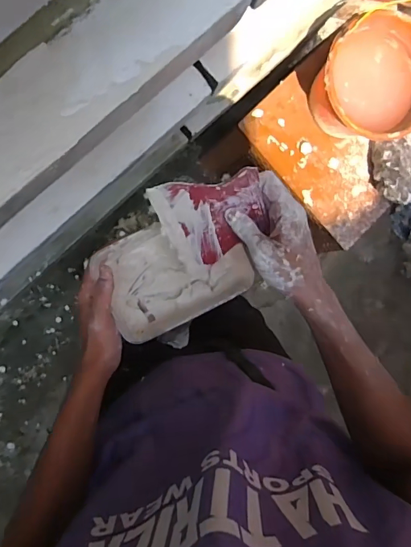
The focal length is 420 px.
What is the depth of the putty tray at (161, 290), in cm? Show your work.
Edge pixels: (112, 314), (244, 248)
Real size ≈ 17.3 cm
Size in pixels = √((244 - 112)² + (314 - 248)²) = 148 px
Distance = focal length · real size / size in pixels = 420 · 17.3 / 148 = 49.1 cm
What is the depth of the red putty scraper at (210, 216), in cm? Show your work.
Edge pixels: (147, 197), (259, 173)
Real size ≈ 12.1 cm
Size in pixels = √((259 - 147)² + (197 - 173)²) = 115 px
Distance = focal length · real size / size in pixels = 420 · 12.1 / 115 = 44.2 cm
